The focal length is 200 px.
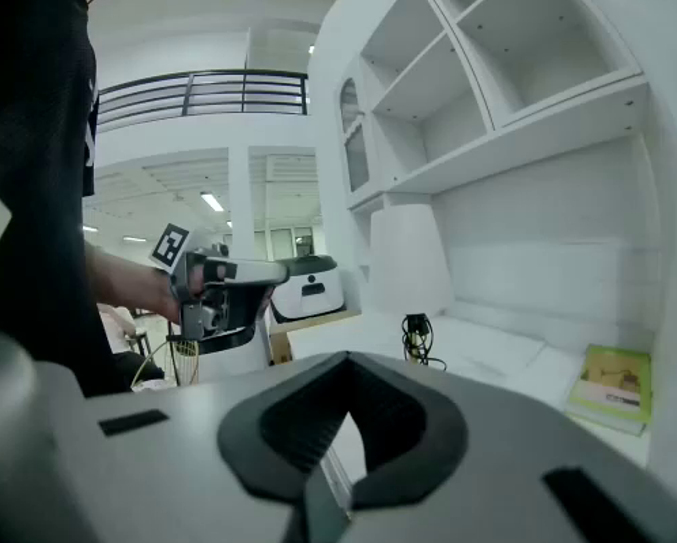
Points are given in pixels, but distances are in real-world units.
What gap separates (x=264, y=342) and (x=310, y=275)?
1.925ft

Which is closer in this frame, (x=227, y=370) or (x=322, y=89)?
(x=227, y=370)

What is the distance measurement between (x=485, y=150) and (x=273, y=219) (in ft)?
13.044

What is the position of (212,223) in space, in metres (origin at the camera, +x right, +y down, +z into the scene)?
(-2.708, -0.974, 4.038)

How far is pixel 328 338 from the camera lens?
2.509 ft

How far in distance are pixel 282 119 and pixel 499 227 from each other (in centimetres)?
261.8

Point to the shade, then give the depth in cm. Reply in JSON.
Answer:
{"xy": [408, 255], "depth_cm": 30.5}

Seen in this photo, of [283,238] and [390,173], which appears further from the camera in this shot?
[283,238]

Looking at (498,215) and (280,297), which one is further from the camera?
(280,297)

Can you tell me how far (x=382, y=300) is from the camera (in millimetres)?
336

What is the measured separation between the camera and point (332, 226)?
196.9 centimetres

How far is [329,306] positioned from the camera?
4.907 feet

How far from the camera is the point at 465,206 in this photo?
2.072 ft

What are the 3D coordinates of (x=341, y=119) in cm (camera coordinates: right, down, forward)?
(0.2, -73.2, 84.3)

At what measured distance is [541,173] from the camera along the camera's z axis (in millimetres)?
363

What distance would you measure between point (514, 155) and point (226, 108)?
3.170 metres

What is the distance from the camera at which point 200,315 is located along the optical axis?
23.1 cm

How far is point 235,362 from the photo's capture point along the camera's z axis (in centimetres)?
116.9
